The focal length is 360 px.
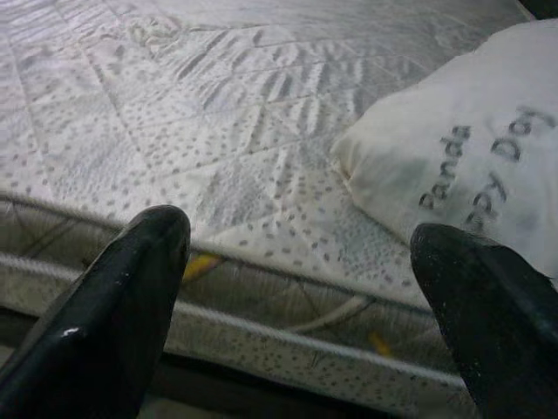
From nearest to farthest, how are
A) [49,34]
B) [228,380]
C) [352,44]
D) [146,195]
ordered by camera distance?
1. [146,195]
2. [228,380]
3. [49,34]
4. [352,44]

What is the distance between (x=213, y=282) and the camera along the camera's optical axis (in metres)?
0.332

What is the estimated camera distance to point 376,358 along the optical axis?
0.340 metres

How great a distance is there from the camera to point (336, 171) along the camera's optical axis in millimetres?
429

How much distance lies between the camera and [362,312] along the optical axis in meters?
0.320

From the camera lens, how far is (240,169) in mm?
411

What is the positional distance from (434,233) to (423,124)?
258 millimetres

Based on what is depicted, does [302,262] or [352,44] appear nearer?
[302,262]

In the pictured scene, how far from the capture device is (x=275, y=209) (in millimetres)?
373

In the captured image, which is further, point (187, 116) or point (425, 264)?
point (187, 116)

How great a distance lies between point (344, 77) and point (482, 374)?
2.011 feet

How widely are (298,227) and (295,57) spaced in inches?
16.49

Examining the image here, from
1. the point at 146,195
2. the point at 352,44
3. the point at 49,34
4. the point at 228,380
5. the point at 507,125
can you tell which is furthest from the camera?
the point at 352,44

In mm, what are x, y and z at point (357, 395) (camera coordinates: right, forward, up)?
(91, 412, -219)

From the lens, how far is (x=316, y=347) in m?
0.347

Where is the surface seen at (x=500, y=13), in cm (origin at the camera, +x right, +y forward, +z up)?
(65.1, 104.0, 58.1)

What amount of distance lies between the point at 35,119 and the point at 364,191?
40.8 centimetres

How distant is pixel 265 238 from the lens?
13.56 inches

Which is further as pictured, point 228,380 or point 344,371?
point 228,380

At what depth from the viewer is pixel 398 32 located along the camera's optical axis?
826 millimetres

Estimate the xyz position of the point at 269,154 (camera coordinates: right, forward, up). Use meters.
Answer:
(-0.013, 0.436, 0.067)

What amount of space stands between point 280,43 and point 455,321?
0.705 m

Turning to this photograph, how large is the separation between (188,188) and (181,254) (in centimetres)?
29.4
